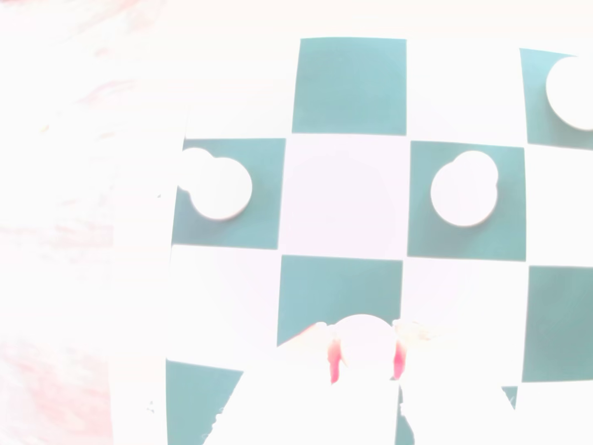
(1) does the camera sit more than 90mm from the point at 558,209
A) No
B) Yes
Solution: B)
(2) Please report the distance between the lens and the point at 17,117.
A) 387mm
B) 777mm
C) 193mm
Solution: C)
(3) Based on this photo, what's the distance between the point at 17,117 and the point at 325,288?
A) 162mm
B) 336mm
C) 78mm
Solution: A)
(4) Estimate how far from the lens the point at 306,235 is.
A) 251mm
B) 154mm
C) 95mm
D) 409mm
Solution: B)
